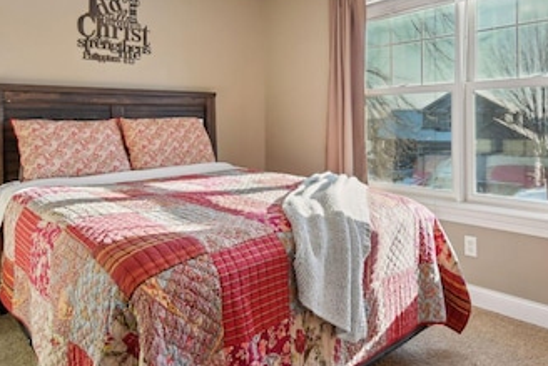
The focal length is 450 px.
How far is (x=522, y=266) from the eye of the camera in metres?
2.62

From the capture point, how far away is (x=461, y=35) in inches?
108

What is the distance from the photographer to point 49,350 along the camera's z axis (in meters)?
1.58

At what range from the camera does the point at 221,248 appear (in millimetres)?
1478

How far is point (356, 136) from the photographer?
334 cm

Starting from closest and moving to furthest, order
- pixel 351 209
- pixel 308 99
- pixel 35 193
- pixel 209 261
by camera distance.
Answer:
pixel 209 261
pixel 351 209
pixel 35 193
pixel 308 99

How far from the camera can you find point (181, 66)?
12.1 feet

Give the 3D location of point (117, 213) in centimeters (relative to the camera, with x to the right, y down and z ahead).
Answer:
(-61, 11, 184)

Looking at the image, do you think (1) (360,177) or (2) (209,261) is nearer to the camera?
(2) (209,261)

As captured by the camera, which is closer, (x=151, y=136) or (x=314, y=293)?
(x=314, y=293)

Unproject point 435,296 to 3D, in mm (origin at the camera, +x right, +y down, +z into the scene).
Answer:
(740, 503, 2128)

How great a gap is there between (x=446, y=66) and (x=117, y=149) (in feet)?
7.35

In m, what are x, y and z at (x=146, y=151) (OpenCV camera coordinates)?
(-0.87, -0.24, 3.13)

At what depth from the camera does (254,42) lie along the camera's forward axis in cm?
413

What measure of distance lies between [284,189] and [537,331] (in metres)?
1.56

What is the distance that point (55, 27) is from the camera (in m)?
3.04

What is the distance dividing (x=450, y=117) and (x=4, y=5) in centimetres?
298

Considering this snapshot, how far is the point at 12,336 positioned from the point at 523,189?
295cm

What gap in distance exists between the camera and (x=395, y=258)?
76.5 inches

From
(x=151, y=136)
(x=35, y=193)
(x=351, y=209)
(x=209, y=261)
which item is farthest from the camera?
(x=151, y=136)

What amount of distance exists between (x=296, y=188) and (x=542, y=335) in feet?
4.97

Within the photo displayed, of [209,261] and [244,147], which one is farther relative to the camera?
[244,147]

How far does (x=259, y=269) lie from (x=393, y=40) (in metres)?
2.33
